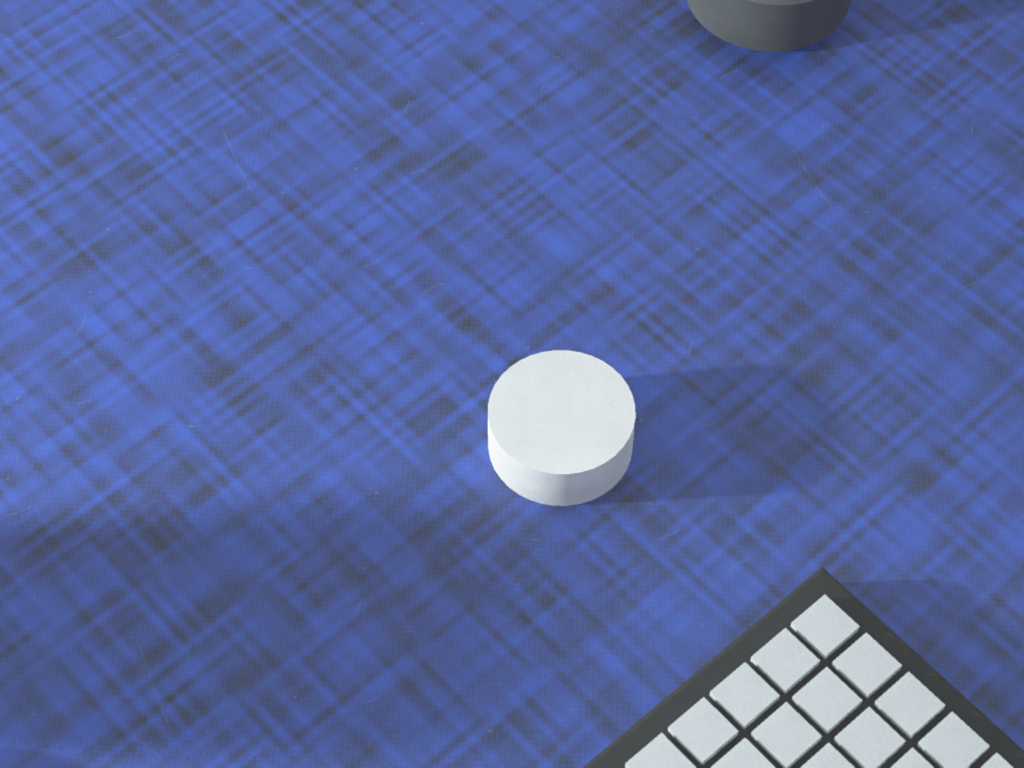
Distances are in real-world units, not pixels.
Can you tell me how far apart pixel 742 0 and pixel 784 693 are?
11.78 inches

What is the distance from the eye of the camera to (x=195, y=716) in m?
0.664

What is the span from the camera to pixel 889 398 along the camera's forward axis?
0.734 m

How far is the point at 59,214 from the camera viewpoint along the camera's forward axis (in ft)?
2.570

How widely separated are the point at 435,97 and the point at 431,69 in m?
0.016

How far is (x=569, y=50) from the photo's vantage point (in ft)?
2.728

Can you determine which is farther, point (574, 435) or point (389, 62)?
point (389, 62)

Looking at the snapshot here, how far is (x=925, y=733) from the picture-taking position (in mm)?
645

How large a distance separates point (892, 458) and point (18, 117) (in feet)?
1.237

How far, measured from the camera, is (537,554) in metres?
0.698

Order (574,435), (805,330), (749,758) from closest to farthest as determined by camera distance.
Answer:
1. (749,758)
2. (574,435)
3. (805,330)

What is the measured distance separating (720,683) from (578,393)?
0.120 m

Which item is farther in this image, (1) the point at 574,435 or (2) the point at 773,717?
(1) the point at 574,435

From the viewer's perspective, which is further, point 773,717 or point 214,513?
point 214,513

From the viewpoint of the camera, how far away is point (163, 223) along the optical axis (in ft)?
2.562

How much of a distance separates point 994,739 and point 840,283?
19.7 cm

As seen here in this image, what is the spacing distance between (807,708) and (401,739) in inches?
5.27

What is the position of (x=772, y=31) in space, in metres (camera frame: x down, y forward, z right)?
(-0.145, 0.816, 0.107)

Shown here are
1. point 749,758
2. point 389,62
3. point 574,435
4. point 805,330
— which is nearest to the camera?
point 749,758

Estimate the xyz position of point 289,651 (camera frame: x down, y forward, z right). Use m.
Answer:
(0.091, 0.677, -0.076)

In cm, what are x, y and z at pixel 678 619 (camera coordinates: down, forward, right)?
(8.1, 68.4, 5.7)

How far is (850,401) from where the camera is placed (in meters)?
0.733

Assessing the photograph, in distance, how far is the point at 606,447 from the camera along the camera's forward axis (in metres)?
0.696
